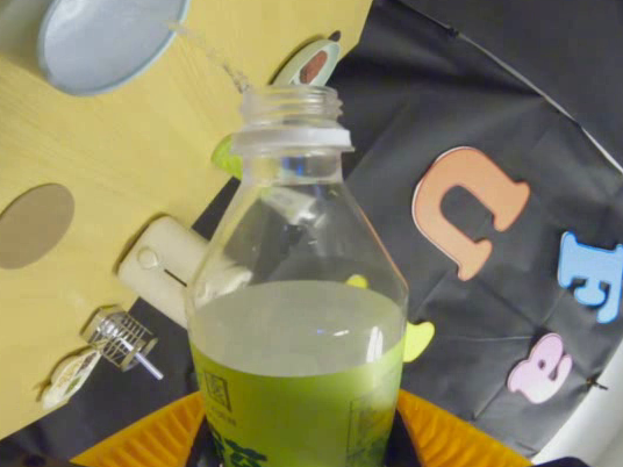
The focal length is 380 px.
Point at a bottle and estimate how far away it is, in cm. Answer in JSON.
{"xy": [295, 293], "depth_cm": 9.8}
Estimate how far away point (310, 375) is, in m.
0.09
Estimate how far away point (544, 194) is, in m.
0.86
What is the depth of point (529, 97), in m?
0.81
